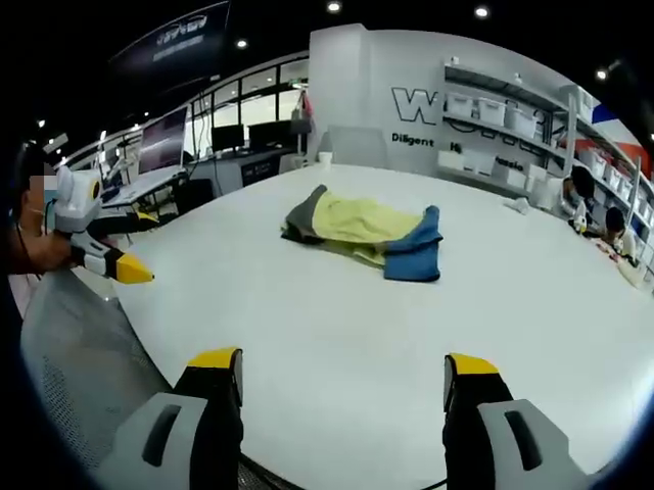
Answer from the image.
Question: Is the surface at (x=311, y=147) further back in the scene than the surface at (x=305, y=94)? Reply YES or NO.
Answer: YES.

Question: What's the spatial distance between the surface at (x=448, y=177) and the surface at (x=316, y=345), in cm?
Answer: Around 254.7 cm.

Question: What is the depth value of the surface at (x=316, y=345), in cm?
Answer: Around 21.1 cm.

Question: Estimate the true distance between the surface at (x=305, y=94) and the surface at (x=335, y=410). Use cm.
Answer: Around 295.7 cm.

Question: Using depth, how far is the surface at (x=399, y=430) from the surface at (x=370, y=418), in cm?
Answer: Around 2.8 cm.

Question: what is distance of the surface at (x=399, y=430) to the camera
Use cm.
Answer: Around 13.1 cm.

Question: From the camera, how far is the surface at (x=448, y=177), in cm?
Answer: Around 217.0 cm.

